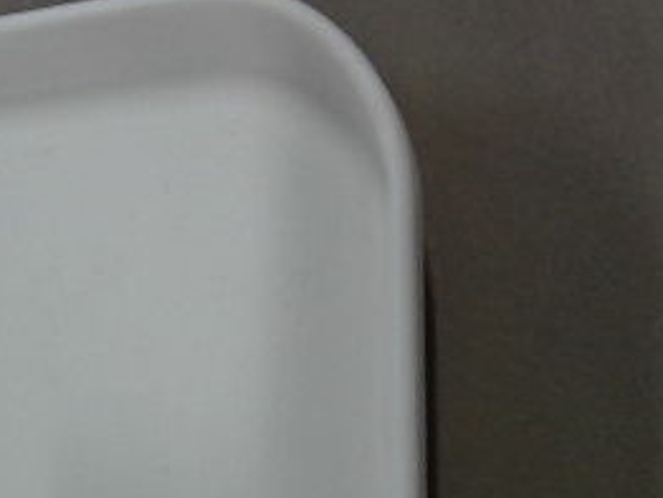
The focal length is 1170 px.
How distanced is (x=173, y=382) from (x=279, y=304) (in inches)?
0.86

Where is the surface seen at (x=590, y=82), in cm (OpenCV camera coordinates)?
(3.6, -2.3, 16.4)

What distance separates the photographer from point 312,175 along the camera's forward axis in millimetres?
178

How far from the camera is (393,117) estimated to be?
0.164 metres

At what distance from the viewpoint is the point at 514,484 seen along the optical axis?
15.9cm

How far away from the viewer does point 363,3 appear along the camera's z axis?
18.3 cm

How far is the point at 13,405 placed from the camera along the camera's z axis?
193 mm

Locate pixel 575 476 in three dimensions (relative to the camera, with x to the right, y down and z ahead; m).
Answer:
(0.033, 0.031, 0.156)

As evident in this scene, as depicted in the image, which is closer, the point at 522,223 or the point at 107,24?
the point at 522,223

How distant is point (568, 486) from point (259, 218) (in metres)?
0.061

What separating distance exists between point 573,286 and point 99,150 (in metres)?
0.083

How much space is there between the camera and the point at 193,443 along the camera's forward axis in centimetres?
17.8

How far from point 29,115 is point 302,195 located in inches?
2.20

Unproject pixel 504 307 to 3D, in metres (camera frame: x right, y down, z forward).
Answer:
(0.024, 0.008, 0.164)

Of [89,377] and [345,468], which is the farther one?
[89,377]

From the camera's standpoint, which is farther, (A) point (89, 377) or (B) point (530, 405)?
(A) point (89, 377)

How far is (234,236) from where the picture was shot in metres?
0.182

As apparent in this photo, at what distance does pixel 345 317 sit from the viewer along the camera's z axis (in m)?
0.171

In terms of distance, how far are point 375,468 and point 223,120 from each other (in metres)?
0.061

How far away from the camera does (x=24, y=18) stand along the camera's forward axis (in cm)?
19.4

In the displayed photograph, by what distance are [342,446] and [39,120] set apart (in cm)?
8.0
